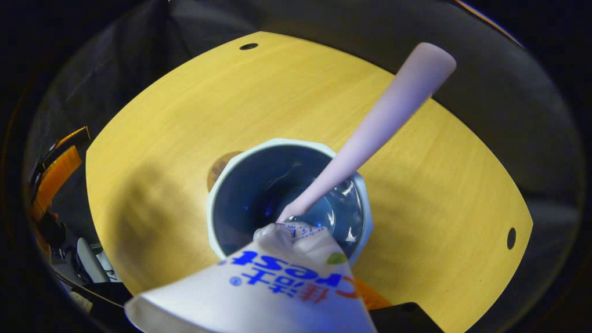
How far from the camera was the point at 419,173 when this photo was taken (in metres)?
0.223

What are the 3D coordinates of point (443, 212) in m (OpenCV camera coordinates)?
(0.209, 0.068, 0.193)

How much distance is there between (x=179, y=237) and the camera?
0.651ft

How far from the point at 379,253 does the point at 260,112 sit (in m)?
0.282

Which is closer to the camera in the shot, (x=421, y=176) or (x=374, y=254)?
(x=374, y=254)

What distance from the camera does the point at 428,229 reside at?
0.185m

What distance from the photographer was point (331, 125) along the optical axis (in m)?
0.263

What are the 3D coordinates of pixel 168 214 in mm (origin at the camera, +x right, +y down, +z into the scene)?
(-187, 73, 214)

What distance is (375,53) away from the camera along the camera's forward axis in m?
0.318

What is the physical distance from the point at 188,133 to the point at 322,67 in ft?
0.967

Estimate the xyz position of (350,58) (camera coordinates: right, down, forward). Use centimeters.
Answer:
(12.5, -30.0, 36.1)

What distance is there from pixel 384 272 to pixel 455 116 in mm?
387

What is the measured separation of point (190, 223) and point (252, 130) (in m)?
0.171

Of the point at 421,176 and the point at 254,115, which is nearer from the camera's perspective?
the point at 421,176

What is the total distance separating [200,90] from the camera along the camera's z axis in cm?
32.0

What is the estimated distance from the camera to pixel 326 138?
0.830 ft

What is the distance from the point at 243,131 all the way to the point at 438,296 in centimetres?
39.9

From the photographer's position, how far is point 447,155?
0.236 meters

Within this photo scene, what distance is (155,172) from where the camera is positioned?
0.803ft

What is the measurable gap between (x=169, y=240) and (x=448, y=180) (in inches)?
16.84

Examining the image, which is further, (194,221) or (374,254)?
(194,221)

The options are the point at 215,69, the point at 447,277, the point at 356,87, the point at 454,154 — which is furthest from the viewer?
the point at 215,69

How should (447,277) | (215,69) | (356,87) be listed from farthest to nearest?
(215,69) > (356,87) > (447,277)
